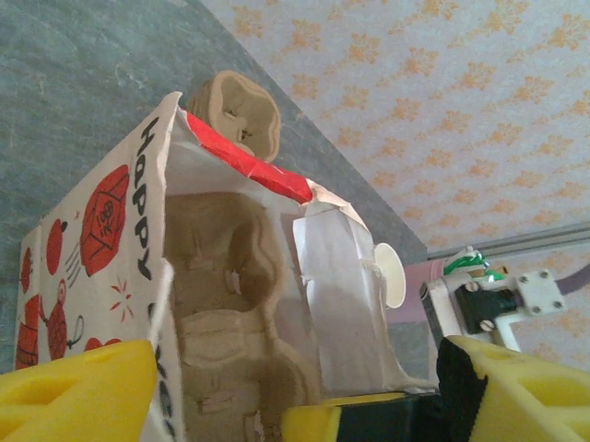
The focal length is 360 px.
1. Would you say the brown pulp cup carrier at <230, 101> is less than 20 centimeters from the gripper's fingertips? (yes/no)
No
